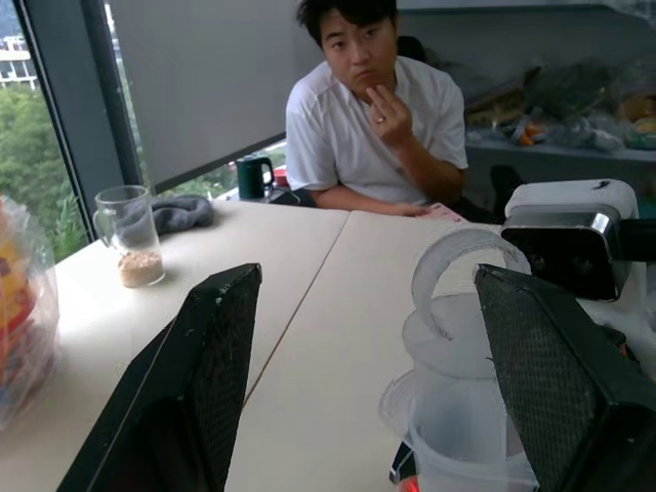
From this vantage point, how far off is point x=534, y=339, in centimetres? No need to be exact.
7 cm
Is point x=130, y=81 out past 50 cm from the camera?
yes
Find the distance between point x=586, y=112 and the camera. Report lengths in centimetres. No need to be exact.
147 cm
Point x=30, y=411 is how far from the camera, in centimetres? No need to be exact.
35 cm
How much distance separates the camera from point x=422, y=178, in centimetres? No need to be exact.
100 cm
Estimate the distance from the camera to point x=135, y=171. Report lengths in centimetres. No need to be exact.
102 cm
If you measured straight from point x=534, y=339 to point x=342, y=144 with a ruler, what would you get, in centimetres? No need to be exact.
96 cm
